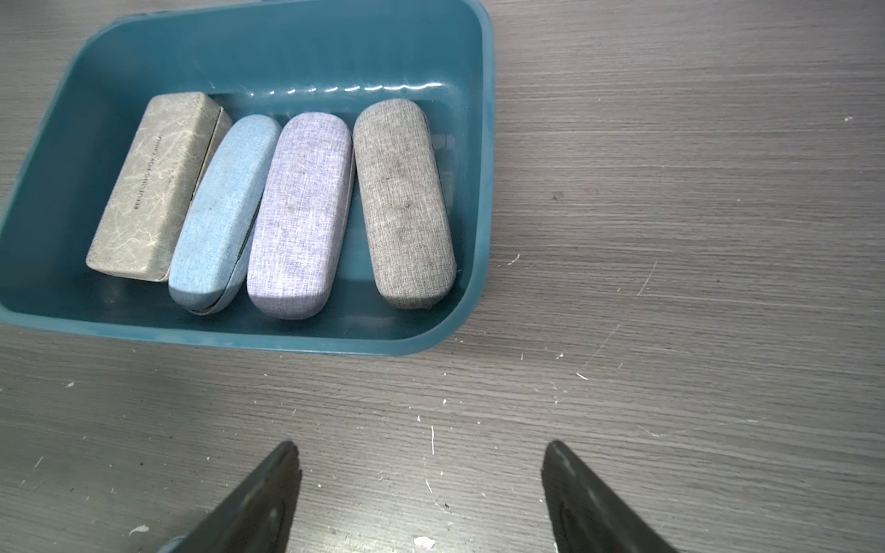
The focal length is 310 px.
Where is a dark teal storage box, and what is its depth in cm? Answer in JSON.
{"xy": [281, 58], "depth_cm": 27.4}
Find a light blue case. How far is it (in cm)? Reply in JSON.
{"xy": [210, 258], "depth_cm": 21.9}
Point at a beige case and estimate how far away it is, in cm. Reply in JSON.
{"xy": [185, 123], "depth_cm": 25.4}
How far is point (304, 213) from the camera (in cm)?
22.4
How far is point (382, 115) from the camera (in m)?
0.233
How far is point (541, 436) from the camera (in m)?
0.203
